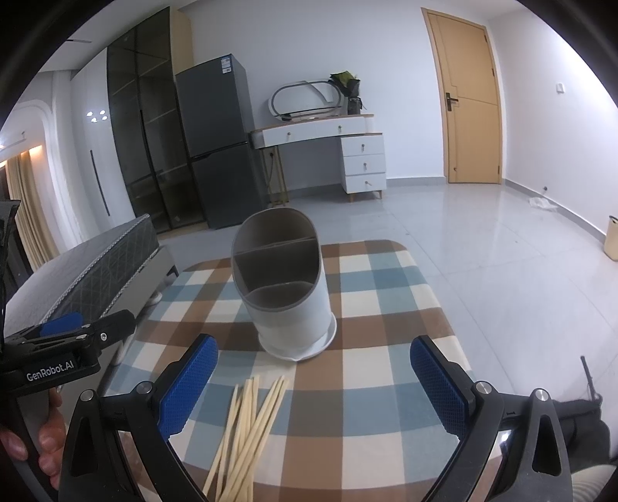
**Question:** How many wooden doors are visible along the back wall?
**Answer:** There is one wooden door.

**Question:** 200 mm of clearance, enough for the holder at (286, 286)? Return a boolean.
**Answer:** true

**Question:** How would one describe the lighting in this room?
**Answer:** Bright and fairly even

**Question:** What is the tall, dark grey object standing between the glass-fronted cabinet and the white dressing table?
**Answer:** It is a refrigerator.

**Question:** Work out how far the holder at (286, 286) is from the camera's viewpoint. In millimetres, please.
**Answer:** around 272 mm

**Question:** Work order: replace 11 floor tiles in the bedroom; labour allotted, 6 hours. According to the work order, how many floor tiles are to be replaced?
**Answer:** The work order calls for 11 floor tiles to be replaced.

